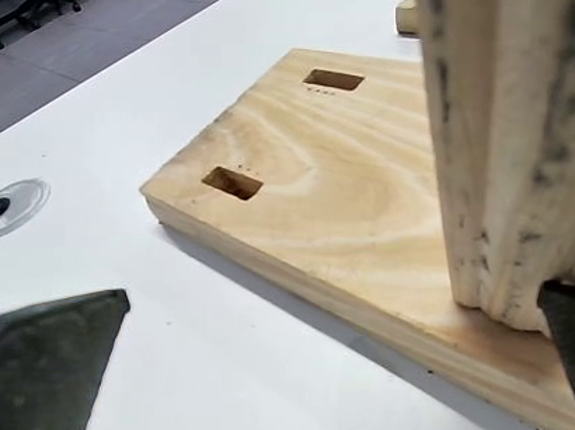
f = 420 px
### How far away does the spot at <434, 306> sit from the point where this was shot in millimeters?
142 mm

### Looking at this photo, what's the depth of the spot at <183, 392> in millimeters?
166 mm

### If I'm looking through this camera, how far away is the spot at <406, 248> in millimeters?
162 mm

### how far away is the spot at <319, 299> from the camera in this shot
In millimeters, please.
174 mm

### From the viewpoint of this shot, is the spot at <414, 125> under 500 mm away? (Y/N)
Y

### farther from camera: the spot at <183, 34> or the spot at <368, 215>?
The spot at <183, 34>

